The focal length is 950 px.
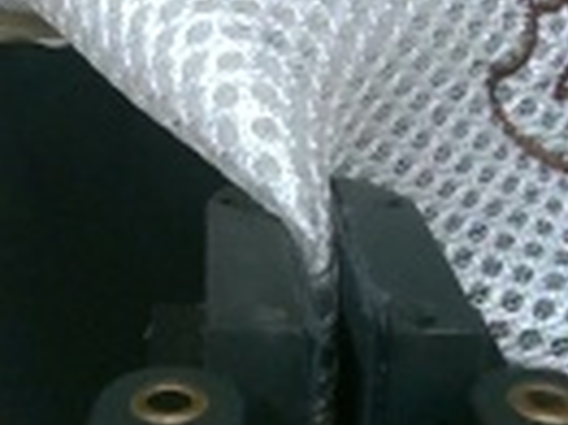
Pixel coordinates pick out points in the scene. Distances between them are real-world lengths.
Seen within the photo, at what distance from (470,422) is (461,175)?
0.272 ft

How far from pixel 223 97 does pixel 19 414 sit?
3.12 inches

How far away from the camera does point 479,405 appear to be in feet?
0.24

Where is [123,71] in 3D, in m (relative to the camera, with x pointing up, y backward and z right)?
(0.018, -0.118, -0.021)

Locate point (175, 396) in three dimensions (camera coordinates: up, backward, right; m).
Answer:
(-0.014, -0.074, -0.009)

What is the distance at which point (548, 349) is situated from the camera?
0.421 ft

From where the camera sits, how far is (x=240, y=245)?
3.67 inches

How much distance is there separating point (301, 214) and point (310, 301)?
1.7 cm

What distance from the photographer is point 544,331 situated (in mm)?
130

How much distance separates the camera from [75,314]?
0.535 ft

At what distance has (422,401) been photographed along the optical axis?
3.10 inches

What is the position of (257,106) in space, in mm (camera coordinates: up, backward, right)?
(12, -107, -3)

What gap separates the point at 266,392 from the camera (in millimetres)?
79

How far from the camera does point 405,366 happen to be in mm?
78

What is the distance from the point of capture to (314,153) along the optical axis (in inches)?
4.43
